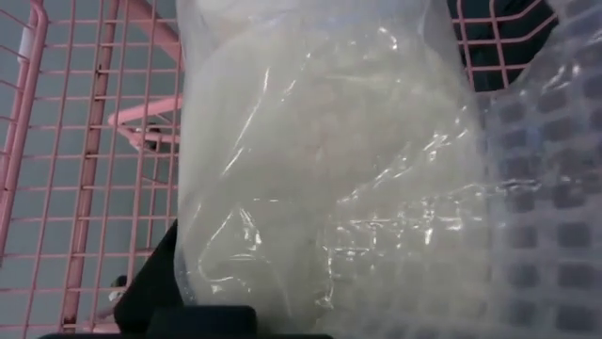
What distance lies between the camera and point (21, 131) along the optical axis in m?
0.246
